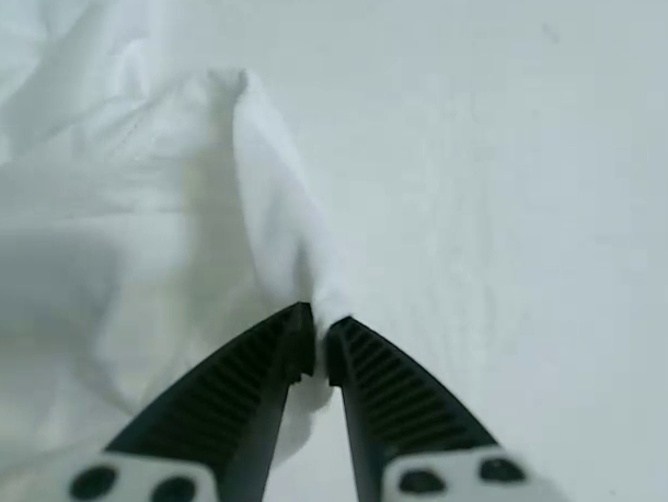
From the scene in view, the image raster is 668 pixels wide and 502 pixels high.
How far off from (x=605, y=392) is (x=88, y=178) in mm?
212

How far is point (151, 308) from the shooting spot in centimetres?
16.0

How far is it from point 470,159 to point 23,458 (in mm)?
196

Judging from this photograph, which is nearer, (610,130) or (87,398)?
(87,398)

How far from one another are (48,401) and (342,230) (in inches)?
4.70

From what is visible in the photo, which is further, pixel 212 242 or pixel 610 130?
pixel 610 130

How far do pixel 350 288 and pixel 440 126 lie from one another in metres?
0.082

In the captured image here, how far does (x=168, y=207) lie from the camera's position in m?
0.165

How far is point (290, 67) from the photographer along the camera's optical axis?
0.218 metres

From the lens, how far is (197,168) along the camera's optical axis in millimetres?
167

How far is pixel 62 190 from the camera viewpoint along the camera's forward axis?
16.0 cm

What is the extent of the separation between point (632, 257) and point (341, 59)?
154mm

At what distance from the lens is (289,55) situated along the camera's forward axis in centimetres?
21.9

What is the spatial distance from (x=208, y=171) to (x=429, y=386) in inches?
4.40

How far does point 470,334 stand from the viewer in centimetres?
20.3

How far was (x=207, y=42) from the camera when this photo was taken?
21.7 centimetres

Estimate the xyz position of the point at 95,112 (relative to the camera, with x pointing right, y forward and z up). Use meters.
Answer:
(-0.080, 0.169, 0.047)

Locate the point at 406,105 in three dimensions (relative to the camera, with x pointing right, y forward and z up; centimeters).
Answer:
(3.2, 21.8, 6.4)

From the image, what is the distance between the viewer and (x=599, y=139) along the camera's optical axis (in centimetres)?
22.1

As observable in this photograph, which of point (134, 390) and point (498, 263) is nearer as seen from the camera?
point (134, 390)

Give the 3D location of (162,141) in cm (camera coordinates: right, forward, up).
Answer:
(-5.8, 16.8, 3.7)
